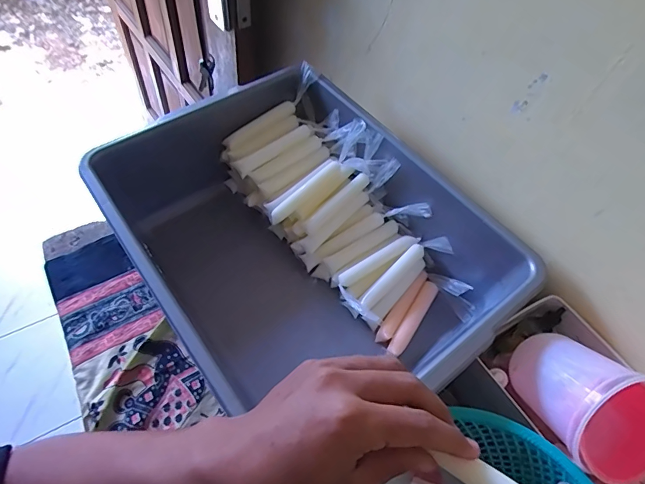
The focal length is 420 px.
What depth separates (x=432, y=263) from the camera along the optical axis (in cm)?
49.4

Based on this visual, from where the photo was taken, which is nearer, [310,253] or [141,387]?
[141,387]

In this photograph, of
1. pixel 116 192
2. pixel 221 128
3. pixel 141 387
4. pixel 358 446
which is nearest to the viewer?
pixel 358 446

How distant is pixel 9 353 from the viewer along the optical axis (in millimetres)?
1076

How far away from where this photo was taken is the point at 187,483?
0.241m

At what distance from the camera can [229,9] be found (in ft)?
1.934

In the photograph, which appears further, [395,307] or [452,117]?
[452,117]

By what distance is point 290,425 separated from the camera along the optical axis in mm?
232

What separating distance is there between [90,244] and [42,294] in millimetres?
918

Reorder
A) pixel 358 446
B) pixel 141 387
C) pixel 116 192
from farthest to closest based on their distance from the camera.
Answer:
pixel 116 192
pixel 141 387
pixel 358 446

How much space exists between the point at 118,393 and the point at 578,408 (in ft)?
1.316

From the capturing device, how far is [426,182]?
455 mm

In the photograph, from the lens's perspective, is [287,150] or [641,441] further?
[287,150]

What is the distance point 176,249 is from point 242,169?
14.8 centimetres

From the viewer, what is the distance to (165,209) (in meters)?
0.523

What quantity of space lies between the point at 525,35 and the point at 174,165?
0.453 meters

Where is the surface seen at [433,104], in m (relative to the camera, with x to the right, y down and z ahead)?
(0.140, -0.174, 0.536)

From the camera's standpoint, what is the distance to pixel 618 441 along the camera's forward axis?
1.102 ft

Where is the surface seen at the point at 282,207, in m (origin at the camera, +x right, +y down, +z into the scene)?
(-0.045, -0.038, 0.464)

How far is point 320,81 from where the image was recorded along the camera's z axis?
51.6 centimetres

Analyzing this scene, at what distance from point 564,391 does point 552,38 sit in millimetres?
424

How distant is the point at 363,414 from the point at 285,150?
35.4 centimetres

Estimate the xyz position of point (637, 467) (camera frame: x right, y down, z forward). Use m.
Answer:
(0.238, 0.171, 0.329)
